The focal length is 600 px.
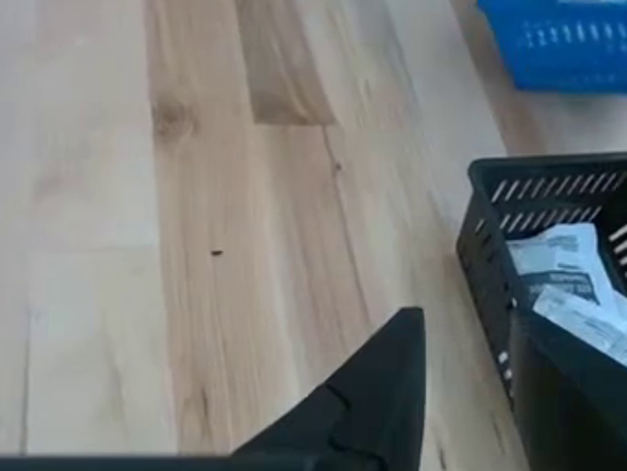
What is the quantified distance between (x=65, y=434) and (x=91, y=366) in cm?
2.2

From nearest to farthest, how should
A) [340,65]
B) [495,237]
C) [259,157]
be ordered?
[495,237] → [259,157] → [340,65]

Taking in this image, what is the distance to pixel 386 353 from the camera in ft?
0.275

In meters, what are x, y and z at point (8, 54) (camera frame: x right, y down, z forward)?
(-0.124, -0.075, 0.268)

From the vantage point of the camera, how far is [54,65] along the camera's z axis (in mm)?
271

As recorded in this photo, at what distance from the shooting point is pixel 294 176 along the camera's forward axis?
0.884ft

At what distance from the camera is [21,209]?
23.7 centimetres

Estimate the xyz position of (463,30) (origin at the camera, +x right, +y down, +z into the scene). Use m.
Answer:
(0.090, -0.122, 0.346)

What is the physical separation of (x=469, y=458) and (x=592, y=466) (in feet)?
0.558

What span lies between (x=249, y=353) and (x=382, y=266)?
2.65 inches

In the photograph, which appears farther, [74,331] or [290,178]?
[290,178]

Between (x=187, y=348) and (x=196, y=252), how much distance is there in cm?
3.9

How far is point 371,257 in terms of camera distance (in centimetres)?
25.7

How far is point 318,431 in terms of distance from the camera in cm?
6.4

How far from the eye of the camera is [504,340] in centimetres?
22.7

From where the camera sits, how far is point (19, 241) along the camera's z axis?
231mm

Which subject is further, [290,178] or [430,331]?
[290,178]

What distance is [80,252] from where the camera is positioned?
23.4 centimetres

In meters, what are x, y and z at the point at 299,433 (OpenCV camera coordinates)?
(-0.001, 0.021, 0.064)

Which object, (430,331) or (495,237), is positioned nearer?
(495,237)

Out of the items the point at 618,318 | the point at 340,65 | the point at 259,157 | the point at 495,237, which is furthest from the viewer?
the point at 340,65

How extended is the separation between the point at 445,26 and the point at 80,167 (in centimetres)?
21.5

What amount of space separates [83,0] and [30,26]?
0.028 m
